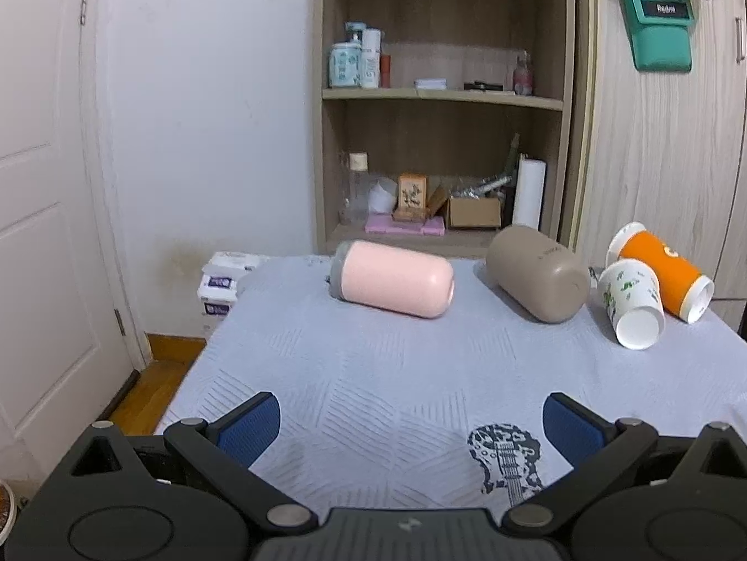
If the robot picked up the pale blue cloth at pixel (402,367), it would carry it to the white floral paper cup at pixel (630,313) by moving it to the right in the frame.
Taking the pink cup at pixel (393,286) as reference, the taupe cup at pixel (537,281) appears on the right side in the photo.
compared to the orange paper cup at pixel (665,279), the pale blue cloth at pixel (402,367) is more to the left in this shot.
